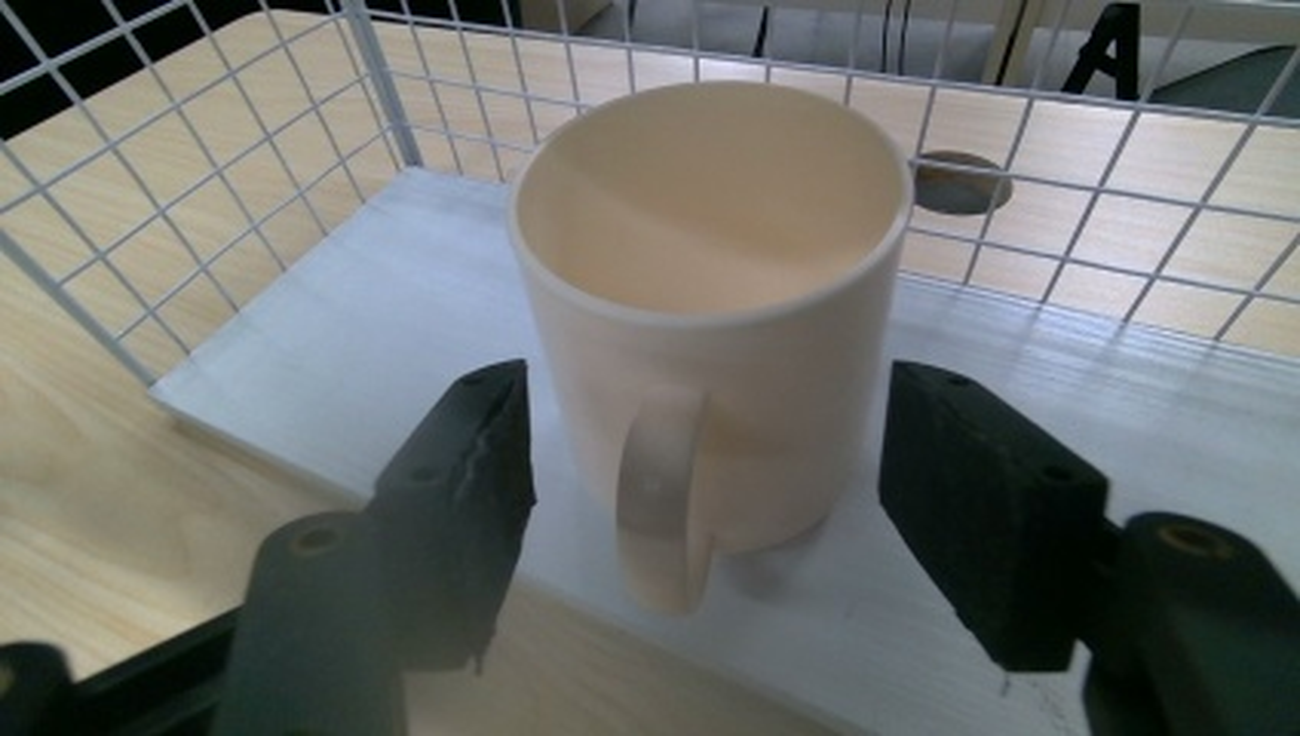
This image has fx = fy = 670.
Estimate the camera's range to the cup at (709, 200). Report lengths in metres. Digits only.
0.175
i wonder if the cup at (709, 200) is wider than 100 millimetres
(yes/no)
No
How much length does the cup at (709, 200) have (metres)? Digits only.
0.111
